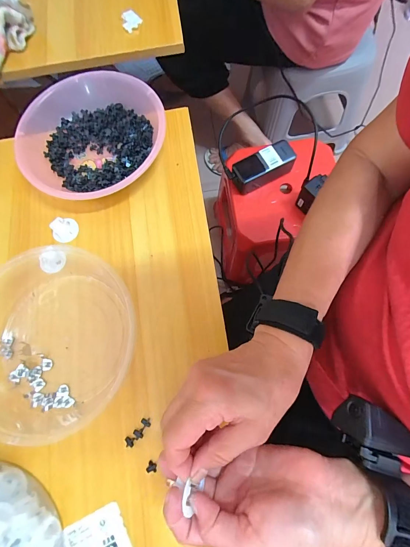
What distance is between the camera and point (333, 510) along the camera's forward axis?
0.18 metres

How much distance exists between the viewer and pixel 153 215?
35.1 cm

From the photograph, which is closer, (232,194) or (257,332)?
(257,332)

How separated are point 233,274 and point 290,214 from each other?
23.8 cm

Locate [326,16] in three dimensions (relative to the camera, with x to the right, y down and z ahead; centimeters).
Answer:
(23.6, -50.1, 53.5)

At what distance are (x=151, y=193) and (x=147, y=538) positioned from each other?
368mm

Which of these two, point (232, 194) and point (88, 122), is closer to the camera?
point (88, 122)

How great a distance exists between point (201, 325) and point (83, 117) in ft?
1.11

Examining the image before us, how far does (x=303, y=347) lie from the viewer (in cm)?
22.2

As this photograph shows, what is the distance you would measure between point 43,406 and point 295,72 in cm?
82.4

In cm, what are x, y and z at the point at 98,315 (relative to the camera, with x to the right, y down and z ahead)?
(-12.5, 4.9, 32.2)

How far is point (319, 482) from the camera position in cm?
19.5

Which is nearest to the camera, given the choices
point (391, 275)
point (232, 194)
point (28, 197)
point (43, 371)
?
point (391, 275)

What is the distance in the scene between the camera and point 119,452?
279 mm

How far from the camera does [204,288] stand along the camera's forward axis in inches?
12.71

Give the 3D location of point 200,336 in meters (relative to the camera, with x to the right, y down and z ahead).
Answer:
(-0.006, 0.070, 0.308)

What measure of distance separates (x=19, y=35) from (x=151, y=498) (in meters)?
0.66

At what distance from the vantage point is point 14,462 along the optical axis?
286 millimetres

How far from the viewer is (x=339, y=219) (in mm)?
252

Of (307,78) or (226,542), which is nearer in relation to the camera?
(226,542)

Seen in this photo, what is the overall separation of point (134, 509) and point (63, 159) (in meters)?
0.42

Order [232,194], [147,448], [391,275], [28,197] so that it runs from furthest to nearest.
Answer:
[232,194]
[28,197]
[147,448]
[391,275]

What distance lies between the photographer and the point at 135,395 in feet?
0.96
